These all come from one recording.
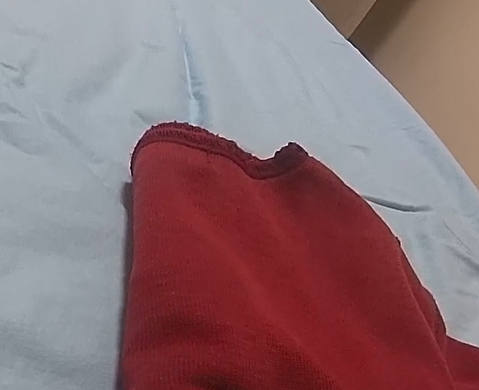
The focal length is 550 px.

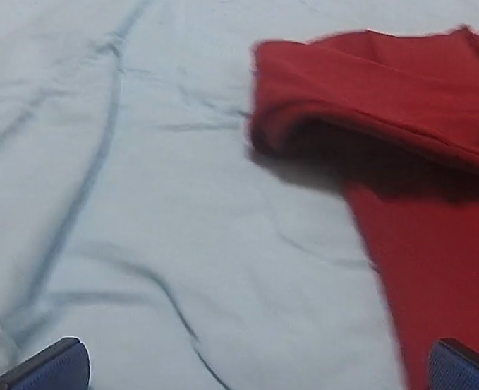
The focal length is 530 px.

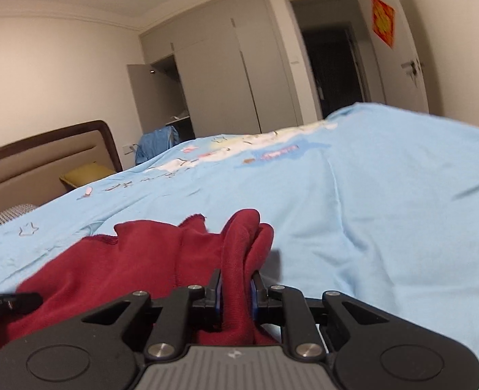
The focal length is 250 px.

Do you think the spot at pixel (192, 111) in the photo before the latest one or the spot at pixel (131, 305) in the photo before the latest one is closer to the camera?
the spot at pixel (131, 305) in the photo before the latest one
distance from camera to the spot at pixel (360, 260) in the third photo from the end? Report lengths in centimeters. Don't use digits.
twenty-two centimetres
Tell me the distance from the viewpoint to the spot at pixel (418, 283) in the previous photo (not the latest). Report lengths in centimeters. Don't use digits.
twenty centimetres
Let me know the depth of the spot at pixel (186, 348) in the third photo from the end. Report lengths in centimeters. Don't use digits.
fourteen centimetres
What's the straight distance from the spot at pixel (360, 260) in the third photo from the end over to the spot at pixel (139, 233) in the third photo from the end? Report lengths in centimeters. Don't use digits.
nine centimetres
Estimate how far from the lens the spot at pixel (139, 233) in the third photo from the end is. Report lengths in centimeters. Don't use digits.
twenty centimetres
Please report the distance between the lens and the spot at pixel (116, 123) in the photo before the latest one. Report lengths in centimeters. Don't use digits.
thirty-one centimetres
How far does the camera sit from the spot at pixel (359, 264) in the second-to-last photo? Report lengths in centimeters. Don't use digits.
twenty-one centimetres
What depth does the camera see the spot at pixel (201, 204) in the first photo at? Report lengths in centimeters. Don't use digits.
twenty centimetres
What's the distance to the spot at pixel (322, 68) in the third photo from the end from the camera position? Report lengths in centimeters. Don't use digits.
seventy-one centimetres
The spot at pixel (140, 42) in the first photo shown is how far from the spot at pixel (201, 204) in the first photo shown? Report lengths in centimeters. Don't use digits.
twenty-seven centimetres
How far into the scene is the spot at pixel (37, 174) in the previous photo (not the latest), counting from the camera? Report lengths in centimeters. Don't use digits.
twenty-five centimetres
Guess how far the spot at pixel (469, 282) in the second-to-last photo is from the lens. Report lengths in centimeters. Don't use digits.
twenty centimetres
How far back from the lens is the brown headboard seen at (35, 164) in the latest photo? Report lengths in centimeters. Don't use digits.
one hundred thirty-nine centimetres
